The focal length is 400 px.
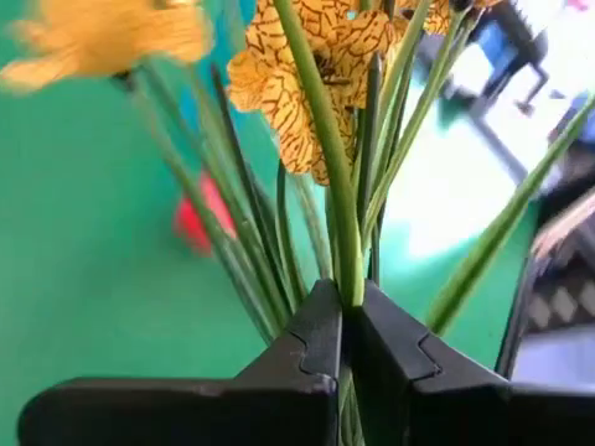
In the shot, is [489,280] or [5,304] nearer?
[5,304]

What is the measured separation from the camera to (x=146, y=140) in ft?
0.965

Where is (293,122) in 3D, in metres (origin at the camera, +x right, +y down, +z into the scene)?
(-0.001, -0.025, 0.100)

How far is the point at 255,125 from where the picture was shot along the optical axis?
362mm

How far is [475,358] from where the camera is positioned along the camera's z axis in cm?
40.5

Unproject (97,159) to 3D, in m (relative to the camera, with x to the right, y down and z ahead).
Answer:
(-0.134, -0.043, 0.267)

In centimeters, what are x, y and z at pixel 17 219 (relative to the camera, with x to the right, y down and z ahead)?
(-16.0, -0.2, 22.6)

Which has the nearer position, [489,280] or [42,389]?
[42,389]

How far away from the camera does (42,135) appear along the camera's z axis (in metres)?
0.253

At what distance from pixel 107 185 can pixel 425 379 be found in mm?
256

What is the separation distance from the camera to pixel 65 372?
0.209 m

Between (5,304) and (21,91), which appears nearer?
(5,304)

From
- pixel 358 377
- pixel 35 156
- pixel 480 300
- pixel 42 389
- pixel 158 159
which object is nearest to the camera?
pixel 358 377

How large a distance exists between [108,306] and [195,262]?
0.063 meters

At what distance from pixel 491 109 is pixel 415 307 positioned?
44.8 cm

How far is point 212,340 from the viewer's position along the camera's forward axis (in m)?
0.261

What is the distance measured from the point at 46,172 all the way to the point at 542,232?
63.9cm

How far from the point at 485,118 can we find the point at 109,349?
0.660 metres

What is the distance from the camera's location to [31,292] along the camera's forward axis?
21.5 cm

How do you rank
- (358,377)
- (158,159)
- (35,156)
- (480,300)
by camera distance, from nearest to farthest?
(358,377), (35,156), (158,159), (480,300)

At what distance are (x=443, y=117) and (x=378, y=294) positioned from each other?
1.828 feet

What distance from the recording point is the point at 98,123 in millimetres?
278

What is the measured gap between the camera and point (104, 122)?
281 mm
